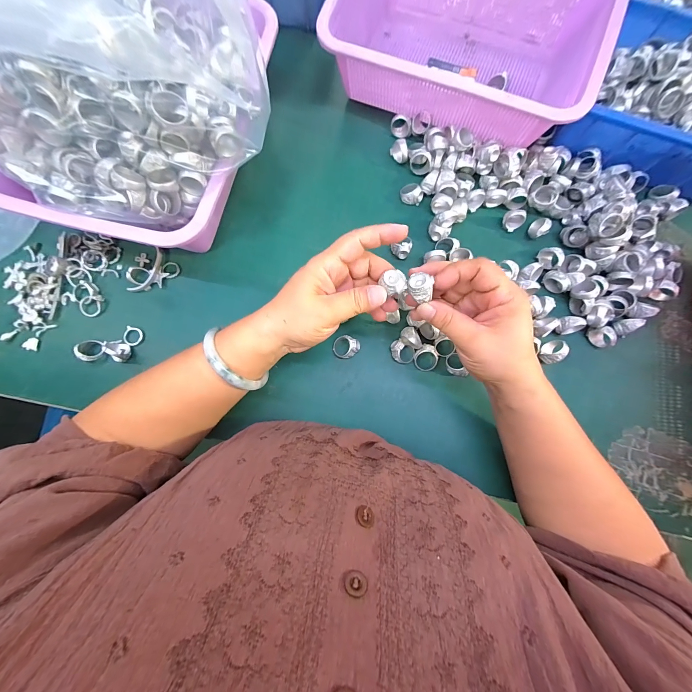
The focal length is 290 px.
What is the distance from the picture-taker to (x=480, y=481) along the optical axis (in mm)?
310

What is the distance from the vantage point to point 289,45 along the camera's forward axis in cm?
39.8

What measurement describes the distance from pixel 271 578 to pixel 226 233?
345 mm

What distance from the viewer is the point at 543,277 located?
0.344 m

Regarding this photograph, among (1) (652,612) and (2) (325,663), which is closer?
(2) (325,663)

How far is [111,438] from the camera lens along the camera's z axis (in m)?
0.233

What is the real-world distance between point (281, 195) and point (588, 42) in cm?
38.6

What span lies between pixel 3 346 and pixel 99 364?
10.0 centimetres

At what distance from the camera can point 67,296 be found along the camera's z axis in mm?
325

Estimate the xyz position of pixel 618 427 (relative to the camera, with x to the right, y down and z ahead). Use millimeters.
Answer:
(303, 90, 324)

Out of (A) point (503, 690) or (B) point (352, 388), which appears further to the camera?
(B) point (352, 388)

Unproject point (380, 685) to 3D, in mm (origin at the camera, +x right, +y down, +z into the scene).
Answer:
(15, 151, 129)

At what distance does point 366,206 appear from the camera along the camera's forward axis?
37.2 centimetres

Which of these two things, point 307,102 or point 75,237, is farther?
point 307,102

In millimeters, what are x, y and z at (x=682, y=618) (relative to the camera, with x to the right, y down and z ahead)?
(225, 182, 195)

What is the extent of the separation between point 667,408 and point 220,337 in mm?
484

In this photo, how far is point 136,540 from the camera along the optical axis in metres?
0.157

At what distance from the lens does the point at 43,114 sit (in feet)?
0.768

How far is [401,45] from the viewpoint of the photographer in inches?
15.77

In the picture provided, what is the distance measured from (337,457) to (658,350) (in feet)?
1.311

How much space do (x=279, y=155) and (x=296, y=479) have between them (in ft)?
1.285

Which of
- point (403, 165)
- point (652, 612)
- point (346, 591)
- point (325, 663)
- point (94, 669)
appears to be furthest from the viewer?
point (403, 165)

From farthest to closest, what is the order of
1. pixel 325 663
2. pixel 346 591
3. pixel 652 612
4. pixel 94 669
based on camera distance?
pixel 652 612, pixel 346 591, pixel 325 663, pixel 94 669
